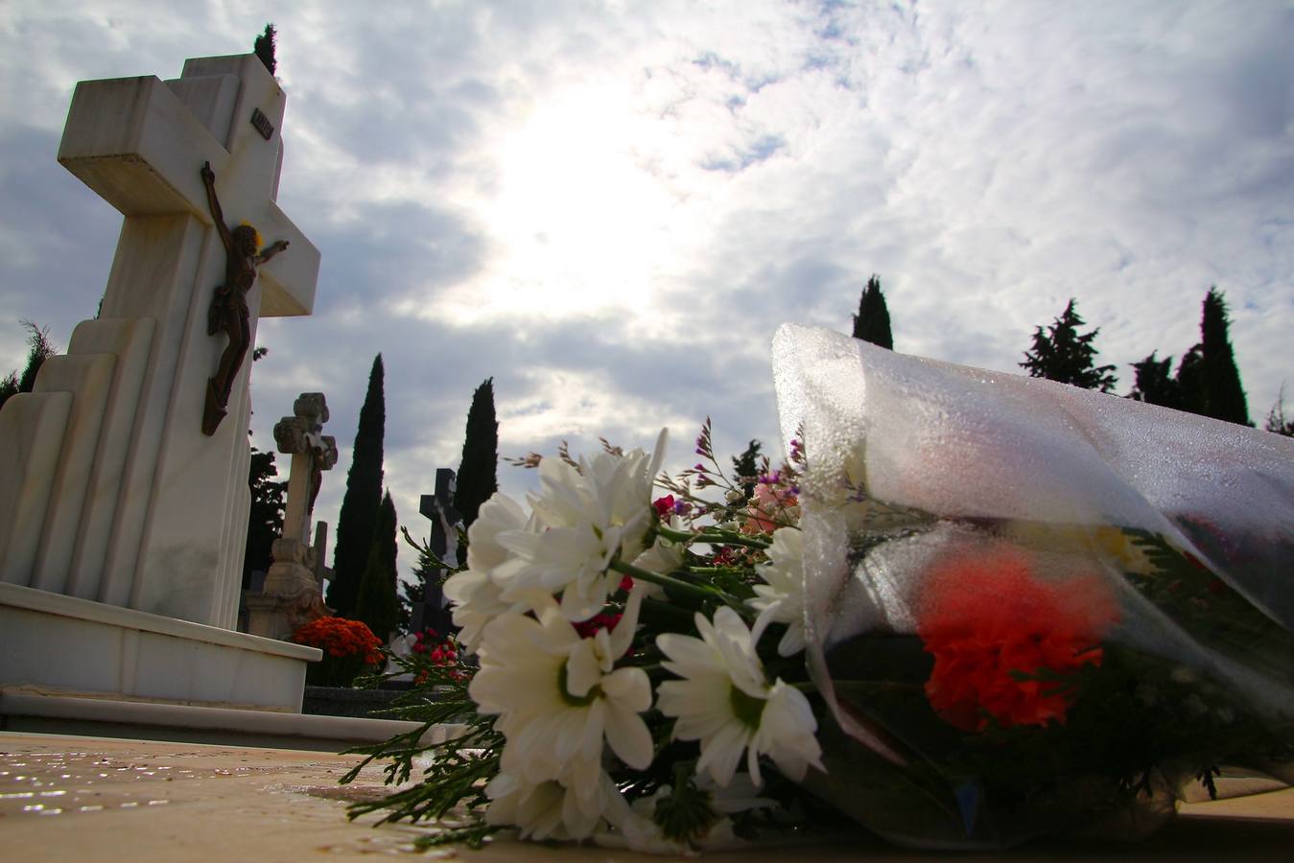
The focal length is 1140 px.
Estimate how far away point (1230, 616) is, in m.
1.076
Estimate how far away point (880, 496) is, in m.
1.079
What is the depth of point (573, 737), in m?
1.041
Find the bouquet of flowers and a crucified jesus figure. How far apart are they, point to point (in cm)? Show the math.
Bouquet of flowers: pixel (340, 650), depth ≈ 379.0 cm
Crucified jesus figure: pixel (230, 302), depth ≈ 281.6 cm
Offset across the image ≈ 104.9 cm
Depth offset = 379.0 - 281.6 = 97.4 cm
Total distance = √(offset across the image² + depth offset²) = √(104.9² + 97.4²) = 143.1 cm
